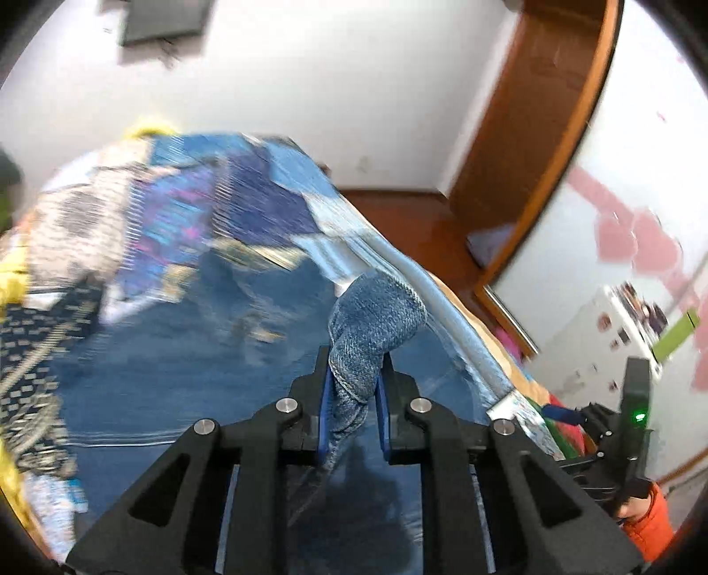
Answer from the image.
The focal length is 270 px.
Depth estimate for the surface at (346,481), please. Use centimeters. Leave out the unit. 19.1
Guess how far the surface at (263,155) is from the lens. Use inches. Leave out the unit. 21.7
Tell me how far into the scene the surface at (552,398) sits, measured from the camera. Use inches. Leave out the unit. 14.0
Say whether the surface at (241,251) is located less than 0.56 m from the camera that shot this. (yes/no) Yes
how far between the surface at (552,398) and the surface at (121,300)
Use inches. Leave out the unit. 28.5
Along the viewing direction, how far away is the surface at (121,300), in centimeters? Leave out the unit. 29.5
